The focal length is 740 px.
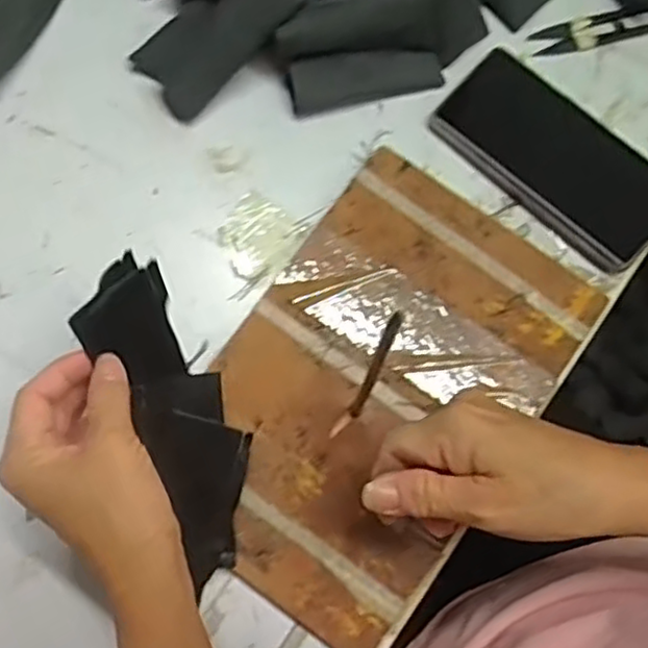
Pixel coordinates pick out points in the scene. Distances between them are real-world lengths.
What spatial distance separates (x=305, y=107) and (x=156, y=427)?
0.780ft

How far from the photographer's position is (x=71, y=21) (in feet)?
1.68

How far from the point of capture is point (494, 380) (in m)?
0.45

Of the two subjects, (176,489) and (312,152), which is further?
(312,152)

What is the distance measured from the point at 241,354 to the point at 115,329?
10.3 centimetres

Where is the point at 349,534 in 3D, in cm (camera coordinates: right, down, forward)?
(1.5, 12.4, 43.4)

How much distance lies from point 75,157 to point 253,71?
5.22 inches

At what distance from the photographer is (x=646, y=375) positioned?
926 mm

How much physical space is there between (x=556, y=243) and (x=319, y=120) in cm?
17.5

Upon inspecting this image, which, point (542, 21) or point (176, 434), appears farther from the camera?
point (542, 21)

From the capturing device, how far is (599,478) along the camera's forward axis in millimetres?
316

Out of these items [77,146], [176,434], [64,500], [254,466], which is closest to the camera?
[64,500]

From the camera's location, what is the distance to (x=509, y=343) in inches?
18.11

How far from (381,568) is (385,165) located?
0.25 m

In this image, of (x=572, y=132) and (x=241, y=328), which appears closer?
(x=241, y=328)

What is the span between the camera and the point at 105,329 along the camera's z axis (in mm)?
364

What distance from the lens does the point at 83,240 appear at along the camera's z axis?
18.85 inches

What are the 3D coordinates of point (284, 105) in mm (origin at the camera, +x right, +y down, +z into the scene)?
(-27, -146, 503)

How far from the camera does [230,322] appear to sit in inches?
18.48

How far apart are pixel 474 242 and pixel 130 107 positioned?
24.5 centimetres

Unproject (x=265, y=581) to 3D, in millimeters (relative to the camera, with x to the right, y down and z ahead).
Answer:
(-34, 150, 426)

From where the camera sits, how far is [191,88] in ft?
1.60

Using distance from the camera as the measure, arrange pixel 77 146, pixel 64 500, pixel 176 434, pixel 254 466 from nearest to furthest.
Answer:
1. pixel 64 500
2. pixel 176 434
3. pixel 254 466
4. pixel 77 146
